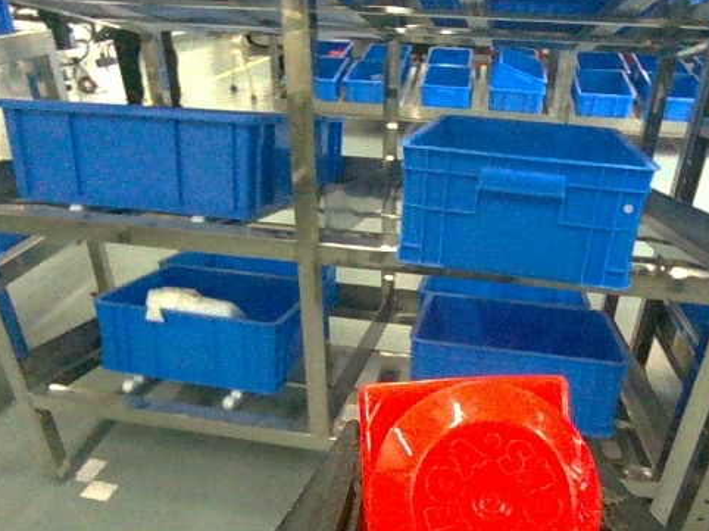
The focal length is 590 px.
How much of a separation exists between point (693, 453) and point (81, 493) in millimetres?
1305

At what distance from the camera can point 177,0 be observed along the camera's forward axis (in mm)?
1124

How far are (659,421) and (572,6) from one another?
80.6 centimetres

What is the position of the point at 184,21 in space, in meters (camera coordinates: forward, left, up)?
(1.361, 0.367, 0.528)

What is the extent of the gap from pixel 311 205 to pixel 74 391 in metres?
0.716

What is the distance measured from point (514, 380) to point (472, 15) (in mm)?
1069

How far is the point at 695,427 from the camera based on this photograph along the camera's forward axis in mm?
920

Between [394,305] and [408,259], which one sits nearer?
[408,259]

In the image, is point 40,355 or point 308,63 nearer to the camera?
point 308,63

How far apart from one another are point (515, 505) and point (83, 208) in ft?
3.820

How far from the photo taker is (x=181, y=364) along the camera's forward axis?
1280 mm

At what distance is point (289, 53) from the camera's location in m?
0.838

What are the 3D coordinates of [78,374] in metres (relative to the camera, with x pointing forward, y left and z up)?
(1.412, 0.642, -0.258)

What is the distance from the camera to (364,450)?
0.273 feet

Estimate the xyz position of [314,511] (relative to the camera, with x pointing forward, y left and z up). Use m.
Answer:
(0.075, 0.005, -0.032)

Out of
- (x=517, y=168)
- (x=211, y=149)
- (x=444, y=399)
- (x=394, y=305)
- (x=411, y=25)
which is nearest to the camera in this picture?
(x=444, y=399)

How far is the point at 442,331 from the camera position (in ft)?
4.681

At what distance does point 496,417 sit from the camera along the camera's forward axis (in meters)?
0.070

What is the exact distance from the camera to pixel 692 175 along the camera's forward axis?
1.368 m

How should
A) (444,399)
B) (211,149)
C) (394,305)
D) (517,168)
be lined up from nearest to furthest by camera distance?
(444,399)
(517,168)
(211,149)
(394,305)

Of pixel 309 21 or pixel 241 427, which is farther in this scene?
pixel 241 427

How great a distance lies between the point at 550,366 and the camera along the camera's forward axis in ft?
3.534

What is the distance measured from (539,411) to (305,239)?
87.8 cm
